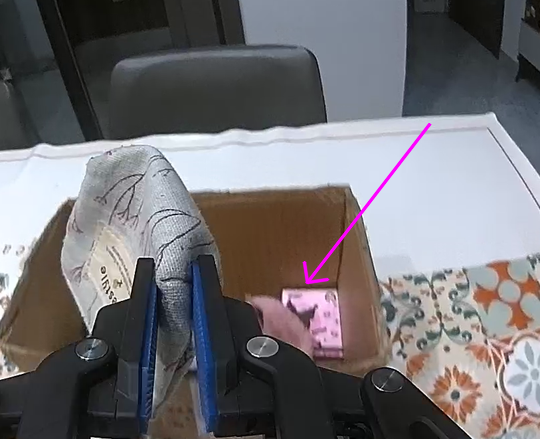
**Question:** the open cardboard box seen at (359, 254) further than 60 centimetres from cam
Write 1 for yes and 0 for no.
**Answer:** 0

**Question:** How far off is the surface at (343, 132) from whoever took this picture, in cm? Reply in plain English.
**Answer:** 60.9 centimetres or so.

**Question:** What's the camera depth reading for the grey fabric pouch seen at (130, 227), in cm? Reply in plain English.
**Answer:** Roughly 14.7 centimetres.

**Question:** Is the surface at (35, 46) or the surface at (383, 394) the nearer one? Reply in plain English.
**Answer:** Going with the surface at (383, 394).

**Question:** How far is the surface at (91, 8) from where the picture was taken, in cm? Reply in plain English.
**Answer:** Its depth is about 287.0 centimetres.

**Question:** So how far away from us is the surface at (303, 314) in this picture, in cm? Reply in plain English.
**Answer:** Roughly 34.9 centimetres.

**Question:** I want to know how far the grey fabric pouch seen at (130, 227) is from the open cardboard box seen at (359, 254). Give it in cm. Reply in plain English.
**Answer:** Estimated: 16.6 centimetres.

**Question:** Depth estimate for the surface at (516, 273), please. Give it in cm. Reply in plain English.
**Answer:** The surface at (516, 273) sits about 40.0 centimetres away.

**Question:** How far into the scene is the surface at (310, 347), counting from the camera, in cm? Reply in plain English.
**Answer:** Maybe 29.7 centimetres.

